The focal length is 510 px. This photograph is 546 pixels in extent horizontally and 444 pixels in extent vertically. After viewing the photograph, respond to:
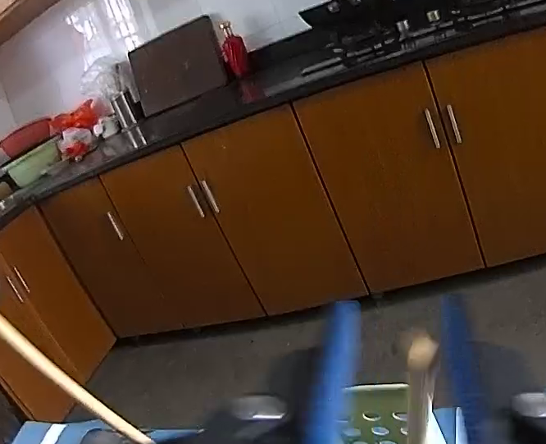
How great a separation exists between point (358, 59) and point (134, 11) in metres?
1.182

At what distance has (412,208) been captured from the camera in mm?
1409

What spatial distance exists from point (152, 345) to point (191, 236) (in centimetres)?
61.6

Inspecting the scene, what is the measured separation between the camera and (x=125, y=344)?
212.5 centimetres

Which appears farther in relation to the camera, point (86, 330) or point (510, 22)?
point (86, 330)

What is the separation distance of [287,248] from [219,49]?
2.779 ft

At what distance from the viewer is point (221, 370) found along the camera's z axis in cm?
168.8

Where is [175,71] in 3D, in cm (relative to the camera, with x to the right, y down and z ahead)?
(-41.7, -59.1, 197.6)

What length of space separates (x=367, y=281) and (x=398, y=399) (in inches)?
53.49

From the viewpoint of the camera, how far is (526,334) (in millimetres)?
1198

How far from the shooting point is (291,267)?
1.635 m

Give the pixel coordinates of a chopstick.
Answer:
[69, 381]

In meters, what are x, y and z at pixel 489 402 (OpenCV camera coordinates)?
(0.036, 0.032, 0.079)

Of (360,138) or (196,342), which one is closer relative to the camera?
(360,138)

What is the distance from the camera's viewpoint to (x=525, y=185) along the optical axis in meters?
1.277

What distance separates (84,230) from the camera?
1.841 m

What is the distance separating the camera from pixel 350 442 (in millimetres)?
280

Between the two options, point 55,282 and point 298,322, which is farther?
point 55,282
